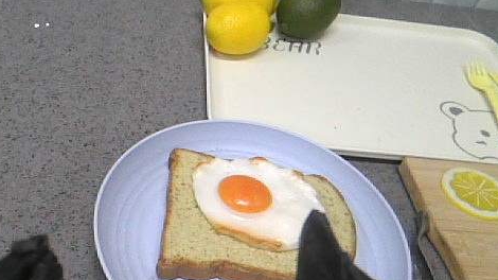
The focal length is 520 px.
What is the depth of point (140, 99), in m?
0.509
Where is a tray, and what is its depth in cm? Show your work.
Position in the image: (376, 89)
Opposite edges: (206, 77), (481, 92)
Apparent size = sqrt((481 - 206)^2 + (92 - 77)^2) = 275 px
Actual size ≈ 31.4 cm
Distance = focal length * actual size / apparent size = 520 * 31.4 / 275 = 59.4 cm
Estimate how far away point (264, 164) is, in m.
0.413
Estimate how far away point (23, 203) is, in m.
0.396
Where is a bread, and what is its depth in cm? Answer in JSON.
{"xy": [195, 251], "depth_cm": 35.2}
